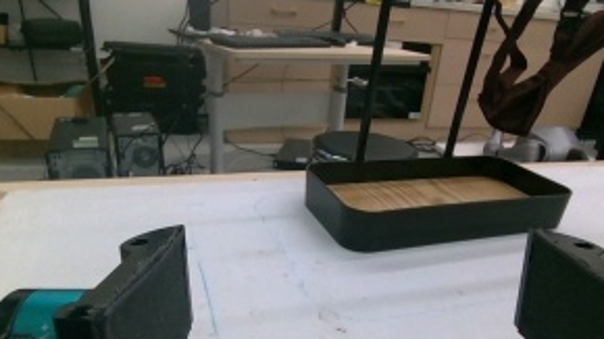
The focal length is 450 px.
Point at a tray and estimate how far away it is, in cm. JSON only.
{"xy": [436, 221], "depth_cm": 31.4}
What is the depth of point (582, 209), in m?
0.41
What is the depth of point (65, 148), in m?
1.32
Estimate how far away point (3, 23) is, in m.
2.56
